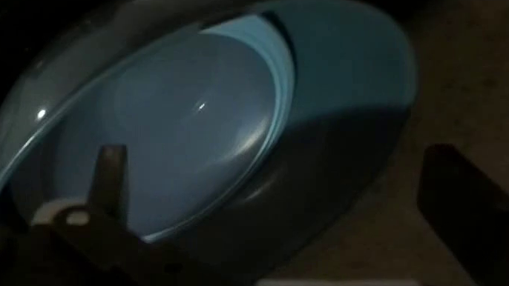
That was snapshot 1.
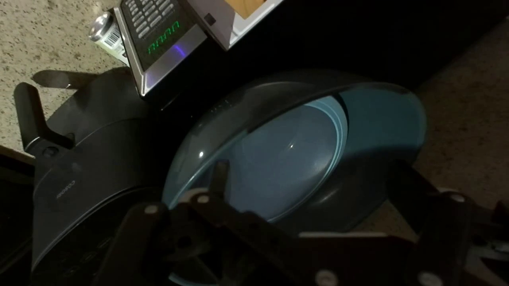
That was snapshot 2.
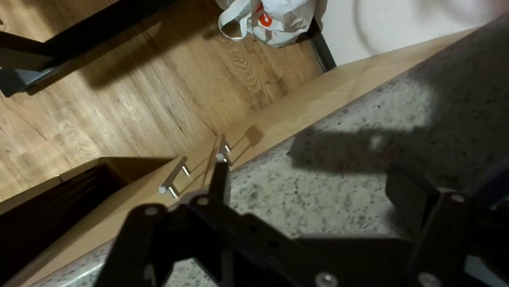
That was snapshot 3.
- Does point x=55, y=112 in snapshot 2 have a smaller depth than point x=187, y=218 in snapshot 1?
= No.
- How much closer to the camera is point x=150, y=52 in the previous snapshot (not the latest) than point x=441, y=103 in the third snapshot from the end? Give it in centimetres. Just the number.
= 24.5
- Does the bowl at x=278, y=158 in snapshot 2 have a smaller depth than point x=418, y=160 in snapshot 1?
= Yes.
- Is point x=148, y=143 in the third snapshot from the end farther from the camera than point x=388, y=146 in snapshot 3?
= Yes.
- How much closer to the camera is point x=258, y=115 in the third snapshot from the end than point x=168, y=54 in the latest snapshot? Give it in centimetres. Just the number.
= 60.8
